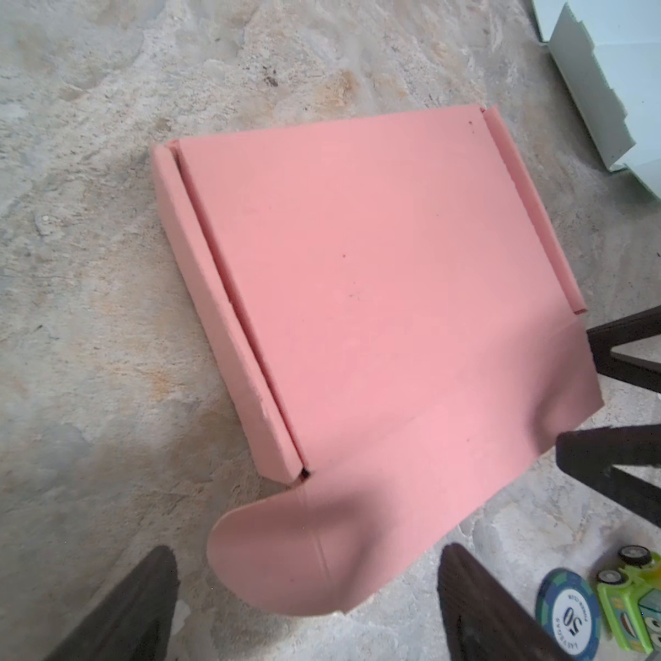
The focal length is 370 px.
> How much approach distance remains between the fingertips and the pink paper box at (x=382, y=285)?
I'd say 6.1 centimeters.
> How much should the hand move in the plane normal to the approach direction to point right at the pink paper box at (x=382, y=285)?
It's 2.7 centimeters to the right and 5.0 centimeters up.
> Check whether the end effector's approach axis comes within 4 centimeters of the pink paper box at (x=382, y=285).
No.
